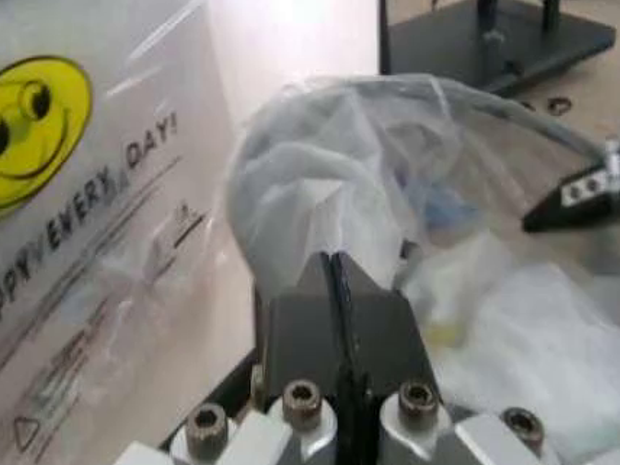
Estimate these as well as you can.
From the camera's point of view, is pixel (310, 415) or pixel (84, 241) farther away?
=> pixel (84, 241)
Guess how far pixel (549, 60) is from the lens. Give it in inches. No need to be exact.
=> 44
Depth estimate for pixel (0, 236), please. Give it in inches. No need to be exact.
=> 12
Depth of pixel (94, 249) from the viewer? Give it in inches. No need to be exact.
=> 14
